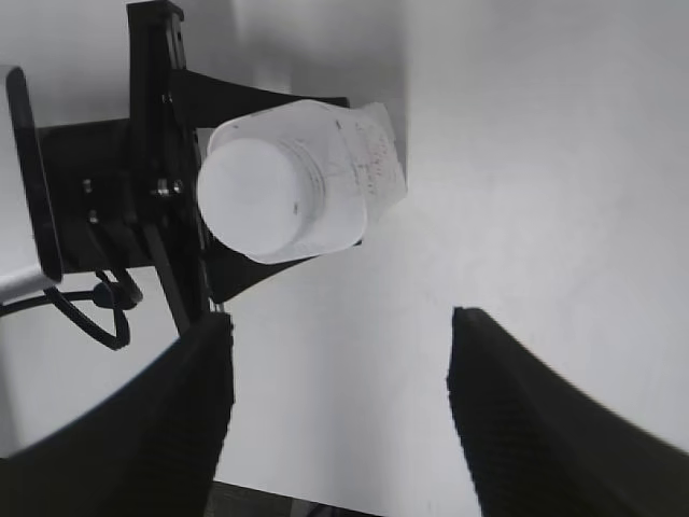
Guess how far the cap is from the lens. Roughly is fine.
Around 168 millimeters.
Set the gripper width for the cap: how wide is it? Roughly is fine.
Around 38 millimeters.
